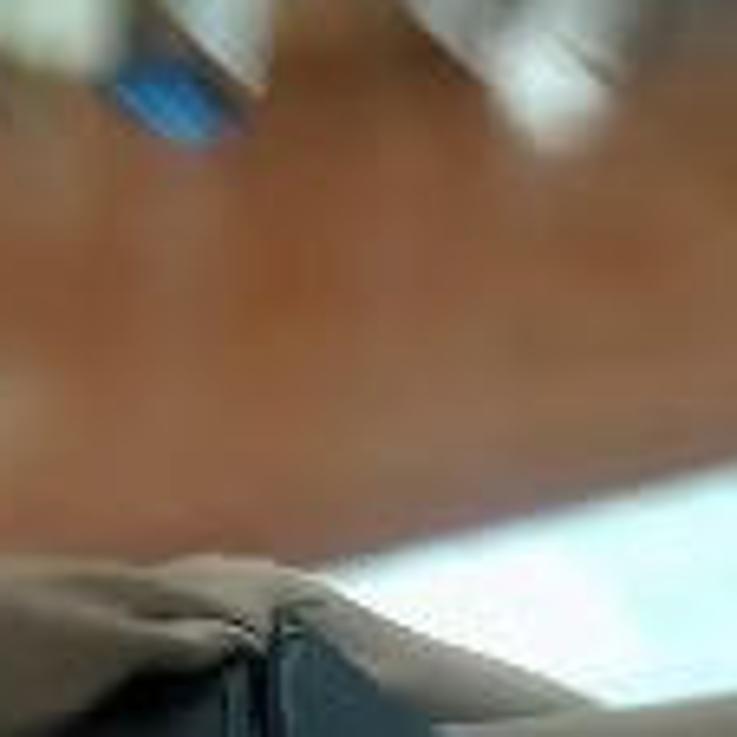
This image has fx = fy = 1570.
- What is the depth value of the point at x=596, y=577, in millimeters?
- Approximately 1042 millimeters.
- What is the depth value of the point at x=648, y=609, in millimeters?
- Approximately 1027 millimeters.
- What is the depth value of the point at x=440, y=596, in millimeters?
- Approximately 996 millimeters.
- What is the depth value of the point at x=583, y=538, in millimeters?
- Approximately 1070 millimeters.
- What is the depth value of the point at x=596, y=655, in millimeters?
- Approximately 984 millimeters.
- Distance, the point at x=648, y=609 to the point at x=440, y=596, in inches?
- They're about 5.5 inches apart.
